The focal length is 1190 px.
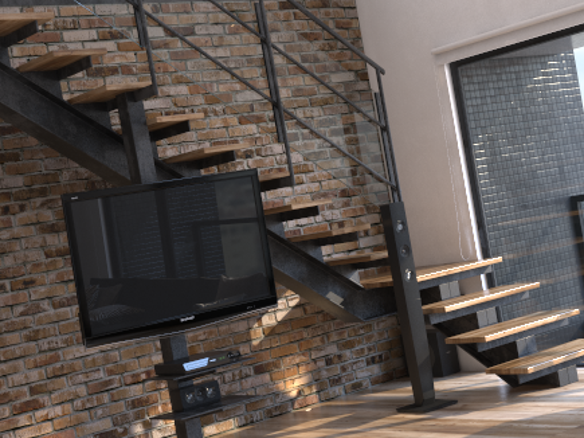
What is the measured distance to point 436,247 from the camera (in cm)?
811

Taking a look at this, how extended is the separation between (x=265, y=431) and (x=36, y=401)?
1385 millimetres

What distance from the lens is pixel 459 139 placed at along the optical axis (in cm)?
787

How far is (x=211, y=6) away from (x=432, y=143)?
2.25 meters

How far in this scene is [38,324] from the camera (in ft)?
21.4

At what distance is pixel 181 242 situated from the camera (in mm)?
6055

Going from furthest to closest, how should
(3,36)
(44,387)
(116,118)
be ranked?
1. (116,118)
2. (44,387)
3. (3,36)

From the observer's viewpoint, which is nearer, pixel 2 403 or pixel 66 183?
pixel 2 403

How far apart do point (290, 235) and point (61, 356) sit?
1.85 meters

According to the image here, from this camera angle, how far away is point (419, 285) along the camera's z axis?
731 cm

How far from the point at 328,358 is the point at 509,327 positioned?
138 centimetres

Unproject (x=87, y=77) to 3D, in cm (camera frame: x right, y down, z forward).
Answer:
(-119, -82, 692)

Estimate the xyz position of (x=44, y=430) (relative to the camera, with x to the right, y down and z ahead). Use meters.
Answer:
(-1.36, 1.16, 6.48)

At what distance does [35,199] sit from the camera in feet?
21.7

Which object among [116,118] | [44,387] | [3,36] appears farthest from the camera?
[116,118]

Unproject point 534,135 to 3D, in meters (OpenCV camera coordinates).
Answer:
(1.51, -0.52, 7.46)

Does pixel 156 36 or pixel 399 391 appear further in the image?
pixel 399 391

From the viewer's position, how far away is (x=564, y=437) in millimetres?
3876

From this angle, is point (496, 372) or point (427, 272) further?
point (427, 272)

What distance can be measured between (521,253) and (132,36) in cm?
304

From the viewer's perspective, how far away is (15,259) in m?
6.49

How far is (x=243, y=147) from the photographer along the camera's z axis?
645 centimetres

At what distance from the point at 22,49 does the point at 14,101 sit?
2.26 ft
